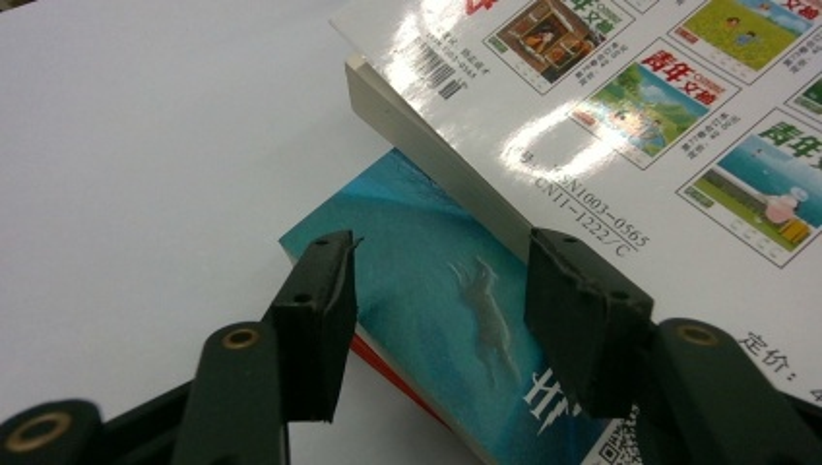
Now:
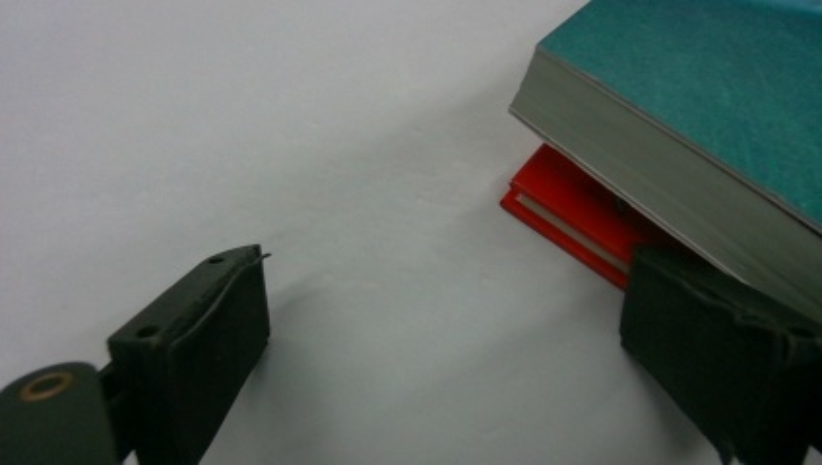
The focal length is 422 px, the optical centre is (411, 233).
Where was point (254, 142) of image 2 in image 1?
[164, 283]
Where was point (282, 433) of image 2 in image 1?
out of view
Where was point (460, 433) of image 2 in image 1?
out of view
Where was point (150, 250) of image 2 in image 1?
[83, 369]
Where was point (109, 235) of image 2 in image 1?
[58, 359]
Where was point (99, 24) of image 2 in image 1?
[77, 199]
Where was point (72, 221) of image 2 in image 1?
[36, 351]
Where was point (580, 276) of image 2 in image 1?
[366, 374]
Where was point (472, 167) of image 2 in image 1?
hidden
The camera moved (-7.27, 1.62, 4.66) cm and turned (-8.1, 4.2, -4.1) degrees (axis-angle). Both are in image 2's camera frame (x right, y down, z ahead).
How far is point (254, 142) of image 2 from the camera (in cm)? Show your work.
In image 1: (164, 283)
Lens distortion: small
Without the rotation = (164, 283) rotated by (8.1, -4.2, 4.1) degrees = (121, 204)
Shift in x = 121 - 254 = -133 px
Pixels from centre = 121 - 411 = -290 px
Depth = (focal length * move right - pixels from centre * move ahead) / shift = (422 * (-7.27) - (-290) * 4.66) / (-133) = (-3067.94 - (-1351.4)) / (-133) = -1716.54 / (-133) = 12.9 cm
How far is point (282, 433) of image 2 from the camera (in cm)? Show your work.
In image 1: out of view, so can't triangulate
Depth by eye: about 9.2 cm
